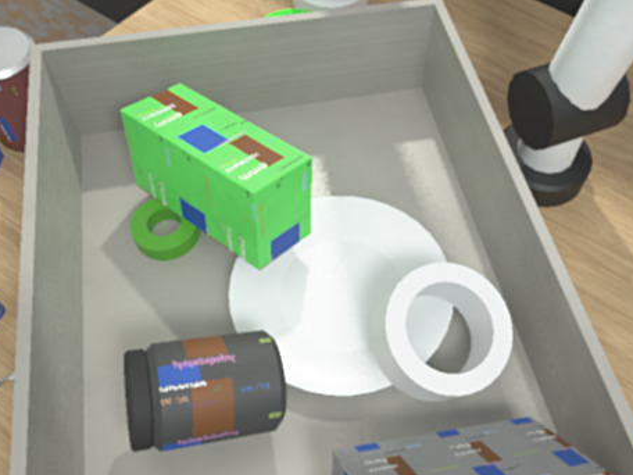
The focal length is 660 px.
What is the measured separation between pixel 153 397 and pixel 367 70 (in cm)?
42.6

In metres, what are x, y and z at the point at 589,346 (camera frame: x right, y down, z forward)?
(0.196, 0.078, 0.460)

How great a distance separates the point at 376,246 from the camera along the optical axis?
2.103ft

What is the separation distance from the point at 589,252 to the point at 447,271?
0.192 meters

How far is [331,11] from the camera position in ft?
2.164

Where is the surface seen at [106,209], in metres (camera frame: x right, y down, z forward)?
(-0.208, -0.028, 0.677)

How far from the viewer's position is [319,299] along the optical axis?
61.2 centimetres

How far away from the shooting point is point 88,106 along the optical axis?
0.698 m

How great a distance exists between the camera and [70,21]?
83.31 inches

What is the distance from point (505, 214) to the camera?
1.876 feet

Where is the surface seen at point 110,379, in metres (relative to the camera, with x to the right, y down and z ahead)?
(-0.174, 0.121, 0.580)

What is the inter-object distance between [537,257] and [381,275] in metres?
0.158

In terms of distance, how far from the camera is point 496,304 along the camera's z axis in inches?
21.25

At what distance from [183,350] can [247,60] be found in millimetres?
328

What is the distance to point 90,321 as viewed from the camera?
2.003ft

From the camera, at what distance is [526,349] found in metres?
0.578

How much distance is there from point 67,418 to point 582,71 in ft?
1.622
